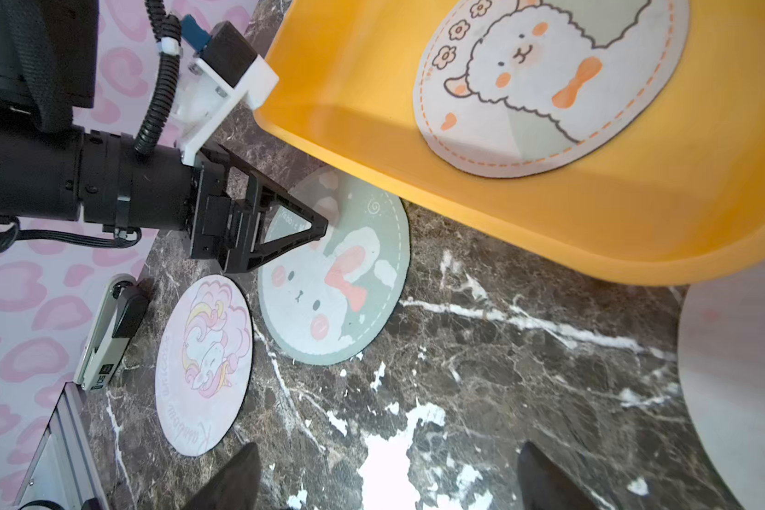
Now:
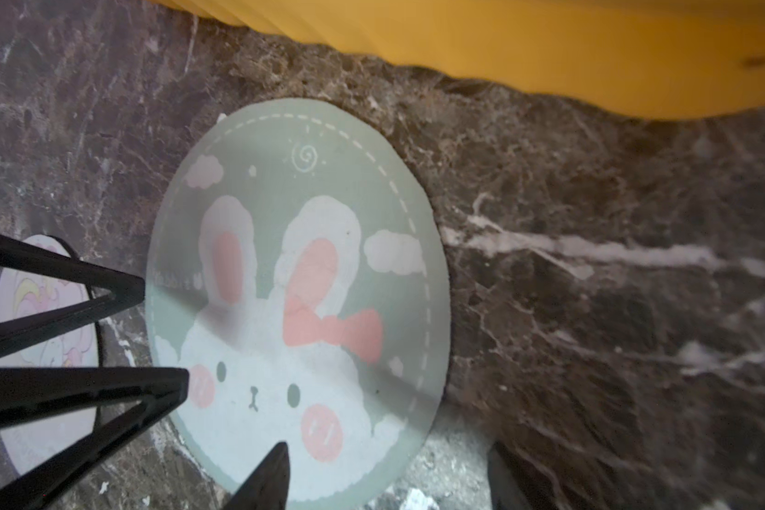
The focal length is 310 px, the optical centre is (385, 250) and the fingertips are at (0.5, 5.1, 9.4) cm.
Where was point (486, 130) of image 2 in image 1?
[522, 261]
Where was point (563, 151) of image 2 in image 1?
[563, 279]
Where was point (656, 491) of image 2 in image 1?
[608, 472]
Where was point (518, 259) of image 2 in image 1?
[536, 332]
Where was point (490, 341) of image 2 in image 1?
[519, 377]
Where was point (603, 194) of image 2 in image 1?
[582, 304]
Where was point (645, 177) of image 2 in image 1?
[603, 299]
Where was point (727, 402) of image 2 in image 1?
[643, 423]
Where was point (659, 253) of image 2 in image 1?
[610, 339]
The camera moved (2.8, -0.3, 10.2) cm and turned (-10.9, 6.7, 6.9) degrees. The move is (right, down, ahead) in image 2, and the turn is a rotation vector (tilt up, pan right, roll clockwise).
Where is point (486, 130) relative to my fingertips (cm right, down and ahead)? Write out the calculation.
Same point in image 1: (522, 261)
Lens distortion: small, but non-square pixels can throw off triangulation
Depth ≈ 10.8 cm
Right of the camera ≈ 3.5 cm
Down from the camera ≈ -3.9 cm
Offset = (right, down, depth) - fingertips = (3.5, -3.9, 10.8) - (0.5, 5.1, 9.4) = (3.0, -9.0, 1.4) cm
Would closing now pinch that exact spot? no
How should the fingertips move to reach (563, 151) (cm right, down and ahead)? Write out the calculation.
Same point in image 1: (563, 279)
Lens distortion: small, but non-square pixels can throw off triangulation
Depth ≈ 9.8 cm
Right of the camera ≈ 5.7 cm
Down from the camera ≈ -2.9 cm
Offset = (right, down, depth) - fingertips = (5.7, -2.9, 9.8) - (0.5, 5.1, 9.4) = (5.2, -8.0, 0.4) cm
Would closing now pinch that exact spot? no
